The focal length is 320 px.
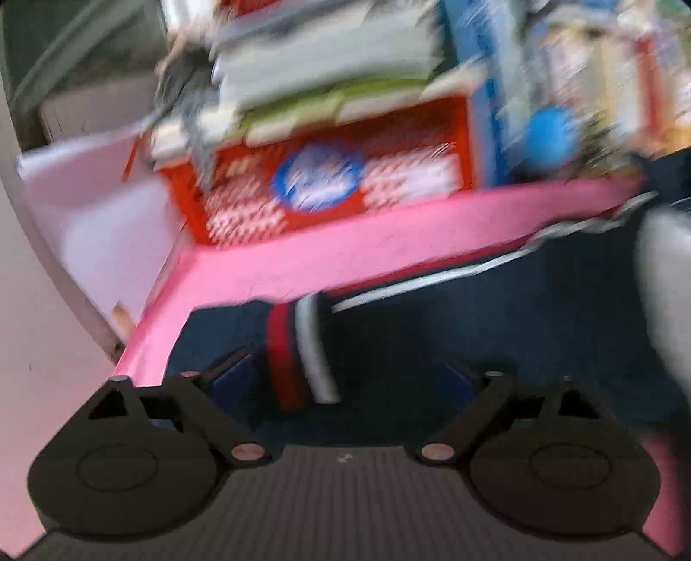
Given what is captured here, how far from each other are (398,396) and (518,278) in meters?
0.118

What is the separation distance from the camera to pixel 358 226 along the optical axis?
34.4 centimetres

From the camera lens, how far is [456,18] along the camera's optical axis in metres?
0.241

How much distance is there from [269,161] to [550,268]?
0.296 metres

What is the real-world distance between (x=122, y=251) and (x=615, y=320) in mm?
418

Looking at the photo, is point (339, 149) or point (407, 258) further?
point (339, 149)

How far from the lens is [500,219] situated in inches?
11.23

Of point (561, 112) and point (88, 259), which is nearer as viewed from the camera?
point (88, 259)

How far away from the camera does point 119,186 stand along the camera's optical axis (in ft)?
0.906

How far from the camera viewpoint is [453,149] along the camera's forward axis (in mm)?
316

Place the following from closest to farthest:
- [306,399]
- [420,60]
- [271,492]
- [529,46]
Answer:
[271,492] < [306,399] < [420,60] < [529,46]

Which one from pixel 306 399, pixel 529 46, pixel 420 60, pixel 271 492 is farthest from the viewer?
pixel 529 46

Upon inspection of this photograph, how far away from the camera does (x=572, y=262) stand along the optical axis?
0.636 ft

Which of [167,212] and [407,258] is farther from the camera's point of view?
[167,212]

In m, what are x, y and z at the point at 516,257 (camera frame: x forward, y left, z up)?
(0.220, -0.130, 0.019)

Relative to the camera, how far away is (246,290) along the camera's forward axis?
29.9 cm

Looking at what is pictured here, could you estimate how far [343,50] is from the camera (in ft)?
0.723

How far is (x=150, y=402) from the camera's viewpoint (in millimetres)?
78

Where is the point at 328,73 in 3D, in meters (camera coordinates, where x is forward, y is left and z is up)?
(0.232, 0.013, 0.176)

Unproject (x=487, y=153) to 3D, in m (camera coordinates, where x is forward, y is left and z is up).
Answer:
(0.324, -0.163, 0.147)

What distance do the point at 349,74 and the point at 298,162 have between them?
0.127 m

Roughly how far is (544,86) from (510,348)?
13.53 inches

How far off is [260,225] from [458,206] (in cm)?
23.1
